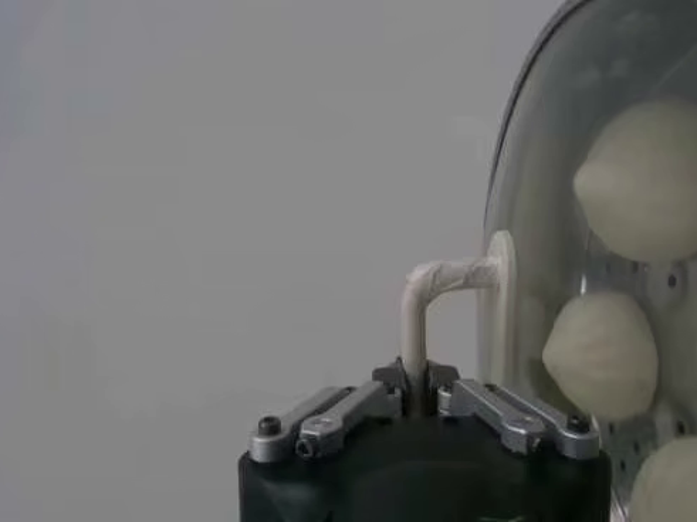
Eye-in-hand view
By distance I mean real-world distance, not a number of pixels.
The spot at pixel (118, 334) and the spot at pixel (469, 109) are 456 millimeters apart.
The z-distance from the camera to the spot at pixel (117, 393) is 505 millimeters.
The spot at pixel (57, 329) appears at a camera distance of 509 millimeters.
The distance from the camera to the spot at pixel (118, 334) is 510 millimeters.
